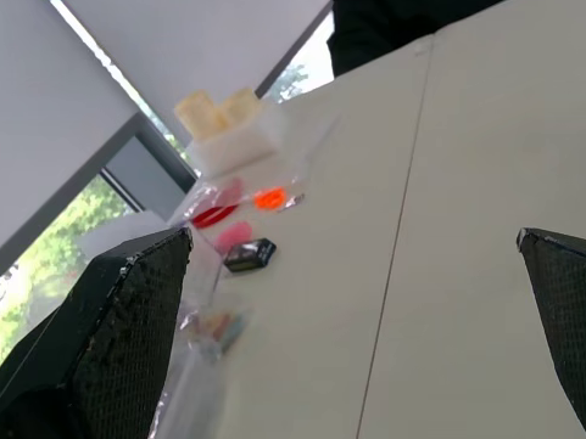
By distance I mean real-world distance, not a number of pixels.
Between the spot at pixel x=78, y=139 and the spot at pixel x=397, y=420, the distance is 32 inches.
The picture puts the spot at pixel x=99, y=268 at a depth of 3 inches.
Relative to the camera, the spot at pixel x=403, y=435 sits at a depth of 10 inches.
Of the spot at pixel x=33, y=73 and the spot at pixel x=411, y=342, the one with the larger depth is the spot at pixel x=33, y=73.
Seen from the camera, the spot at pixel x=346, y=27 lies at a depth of 39 inches.
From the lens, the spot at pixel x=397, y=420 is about 10 inches away.
